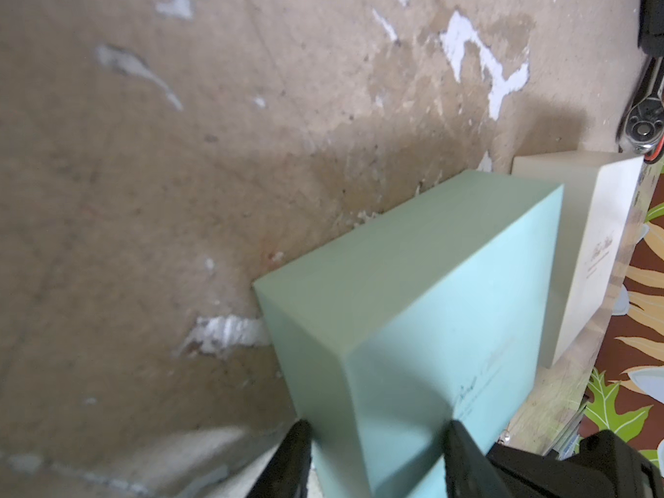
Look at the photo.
distance gripper fingertips→the ratchet at (646, 121)?
12.0 in

